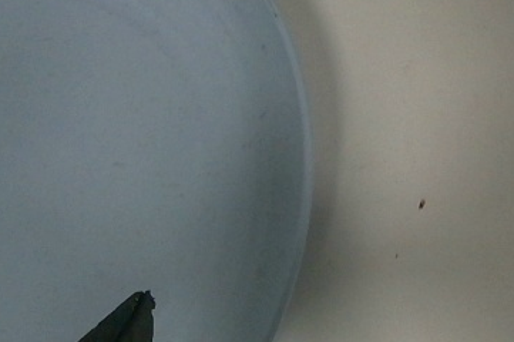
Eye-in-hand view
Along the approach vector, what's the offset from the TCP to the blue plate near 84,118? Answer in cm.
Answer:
To be level with the blue plate near 84,118, the gripper must still advance 9.6 centimeters.
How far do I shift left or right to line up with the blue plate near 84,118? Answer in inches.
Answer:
For the fingers to line up with the blue plate near 84,118, the hand should shift 3.4 inches left.
